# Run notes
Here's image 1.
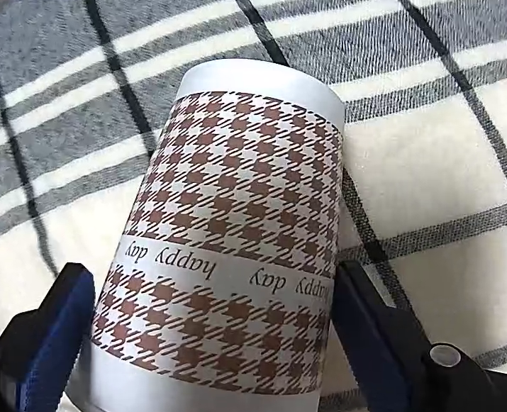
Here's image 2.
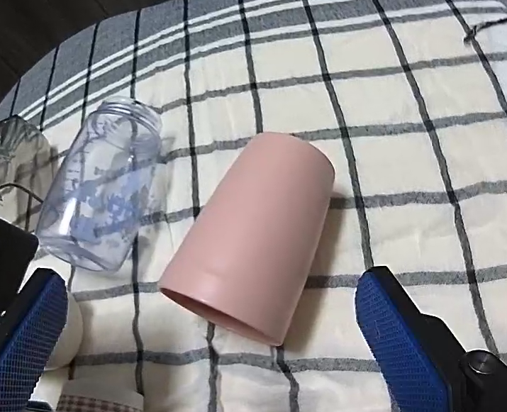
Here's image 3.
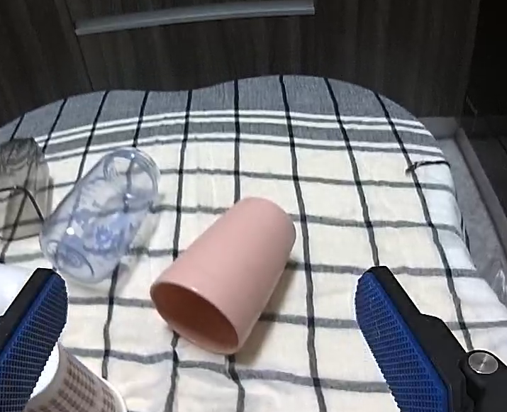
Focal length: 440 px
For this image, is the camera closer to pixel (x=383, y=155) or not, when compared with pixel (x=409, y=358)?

no

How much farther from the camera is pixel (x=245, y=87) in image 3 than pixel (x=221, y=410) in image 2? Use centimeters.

32.5 cm

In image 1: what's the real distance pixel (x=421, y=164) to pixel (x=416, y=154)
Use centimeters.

0.4 cm

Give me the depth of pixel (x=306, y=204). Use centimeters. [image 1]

10.1 cm

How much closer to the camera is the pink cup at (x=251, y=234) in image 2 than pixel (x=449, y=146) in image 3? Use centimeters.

92.7 cm

